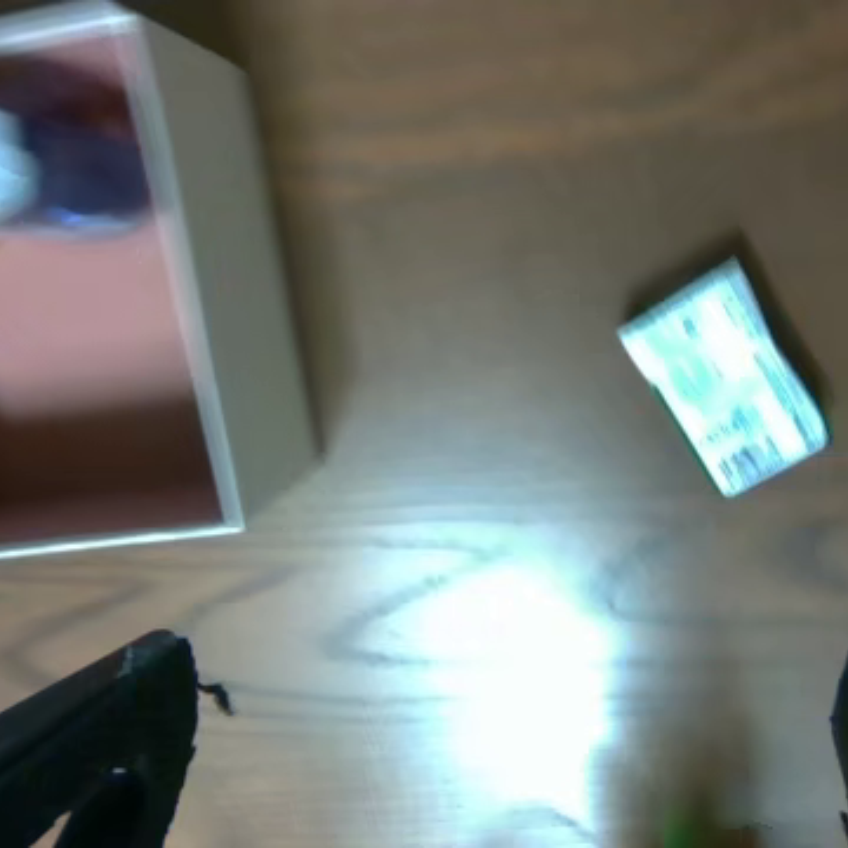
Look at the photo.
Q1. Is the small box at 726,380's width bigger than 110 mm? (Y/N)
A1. N.

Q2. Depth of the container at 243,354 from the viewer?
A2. 309 mm.

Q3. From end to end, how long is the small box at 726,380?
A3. 89 mm.

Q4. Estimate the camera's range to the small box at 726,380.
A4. 319 mm.

